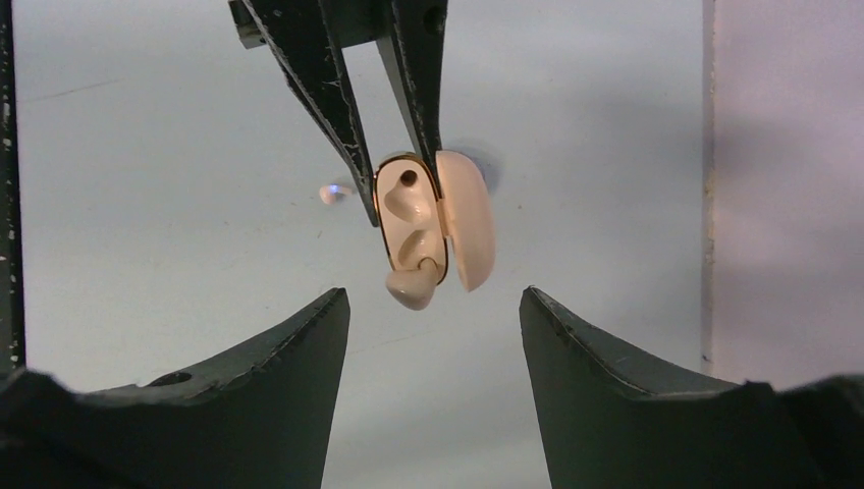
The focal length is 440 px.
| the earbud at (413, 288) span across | 1.6cm |
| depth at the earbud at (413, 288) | 15.4cm |
